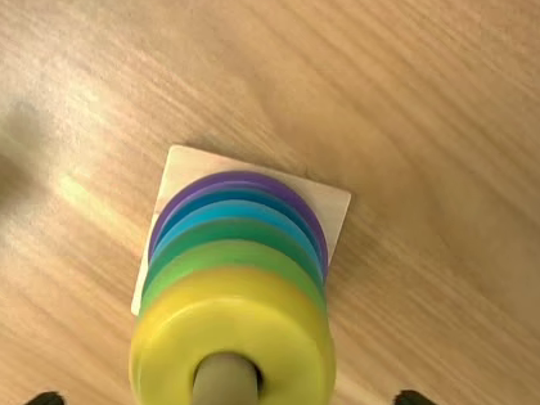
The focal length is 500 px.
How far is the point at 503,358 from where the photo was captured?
0.262 metres

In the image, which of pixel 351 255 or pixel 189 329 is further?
pixel 351 255

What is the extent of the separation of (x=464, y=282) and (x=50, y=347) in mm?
216

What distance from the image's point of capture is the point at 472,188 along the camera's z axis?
24.9cm

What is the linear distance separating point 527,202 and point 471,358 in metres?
0.083

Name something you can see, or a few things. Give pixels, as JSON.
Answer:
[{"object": "purple ring", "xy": [237, 178]}, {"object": "yellow ring", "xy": [234, 319]}]

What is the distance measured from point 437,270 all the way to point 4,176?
0.221 metres

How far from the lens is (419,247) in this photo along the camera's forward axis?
25.2 centimetres

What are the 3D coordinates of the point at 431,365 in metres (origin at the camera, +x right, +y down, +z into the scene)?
(0.083, 0.085, 0.261)

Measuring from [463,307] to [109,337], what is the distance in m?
0.182

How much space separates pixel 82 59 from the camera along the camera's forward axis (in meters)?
0.233

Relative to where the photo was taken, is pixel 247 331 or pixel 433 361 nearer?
pixel 247 331

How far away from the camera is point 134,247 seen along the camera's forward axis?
0.807ft

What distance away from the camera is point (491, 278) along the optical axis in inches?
10.07

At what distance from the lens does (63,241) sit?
0.244 metres

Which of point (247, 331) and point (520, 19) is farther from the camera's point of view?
point (520, 19)

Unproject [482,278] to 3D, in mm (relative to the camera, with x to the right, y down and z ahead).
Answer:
(105, 38, 256)

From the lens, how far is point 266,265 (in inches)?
5.26
